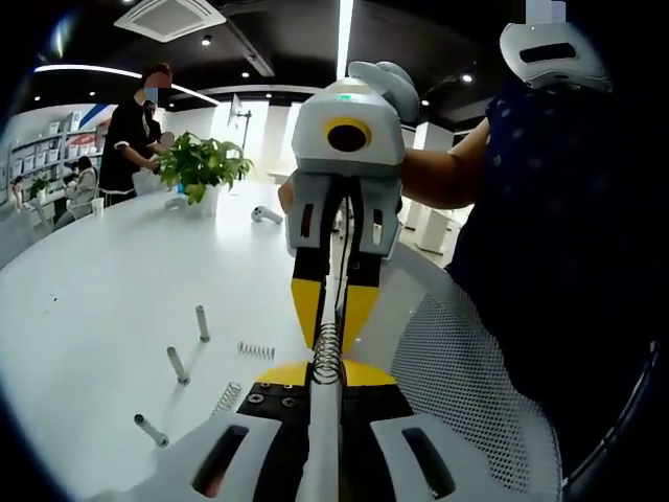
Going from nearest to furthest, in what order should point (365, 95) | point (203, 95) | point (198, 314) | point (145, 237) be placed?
1. point (365, 95)
2. point (198, 314)
3. point (145, 237)
4. point (203, 95)

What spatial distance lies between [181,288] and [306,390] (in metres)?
0.398

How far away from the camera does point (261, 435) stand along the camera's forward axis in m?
0.047

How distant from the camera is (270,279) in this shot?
46.2 cm

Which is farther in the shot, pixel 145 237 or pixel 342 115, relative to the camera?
pixel 145 237

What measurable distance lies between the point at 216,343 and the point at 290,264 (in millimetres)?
301

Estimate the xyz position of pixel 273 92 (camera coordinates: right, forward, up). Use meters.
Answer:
(-1.380, 4.130, 4.077)

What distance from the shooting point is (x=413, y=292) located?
0.936 ft

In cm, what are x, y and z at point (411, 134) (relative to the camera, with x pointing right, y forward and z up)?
(197.8, 450.7, 305.9)

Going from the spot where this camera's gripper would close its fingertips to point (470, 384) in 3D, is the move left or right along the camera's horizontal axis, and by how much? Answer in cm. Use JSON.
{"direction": "right", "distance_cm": 11.5}

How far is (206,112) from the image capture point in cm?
416.6

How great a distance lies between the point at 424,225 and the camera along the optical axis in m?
3.599

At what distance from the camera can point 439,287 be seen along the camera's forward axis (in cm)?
25.0

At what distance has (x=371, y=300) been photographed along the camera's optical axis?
0.466ft

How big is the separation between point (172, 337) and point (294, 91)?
218.95 inches

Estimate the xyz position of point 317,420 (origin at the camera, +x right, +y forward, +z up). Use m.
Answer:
(-0.015, 0.203, -0.183)

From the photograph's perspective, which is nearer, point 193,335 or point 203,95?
point 193,335

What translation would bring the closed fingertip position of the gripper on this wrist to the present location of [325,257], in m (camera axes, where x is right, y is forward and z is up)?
(-0.007, 0.041, 0.060)

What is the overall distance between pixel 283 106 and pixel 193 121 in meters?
2.508

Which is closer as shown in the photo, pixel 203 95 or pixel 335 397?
pixel 335 397

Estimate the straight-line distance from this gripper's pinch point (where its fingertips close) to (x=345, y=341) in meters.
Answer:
0.027

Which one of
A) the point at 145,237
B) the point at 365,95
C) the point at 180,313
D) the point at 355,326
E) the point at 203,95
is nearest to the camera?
the point at 365,95

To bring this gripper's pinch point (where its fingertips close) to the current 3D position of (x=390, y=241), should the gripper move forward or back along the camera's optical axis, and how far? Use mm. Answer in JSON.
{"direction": "forward", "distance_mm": 36}

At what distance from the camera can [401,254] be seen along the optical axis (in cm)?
32.8

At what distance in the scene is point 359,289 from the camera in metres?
0.143

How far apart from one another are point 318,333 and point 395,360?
0.154m

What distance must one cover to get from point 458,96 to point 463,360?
160.49 inches
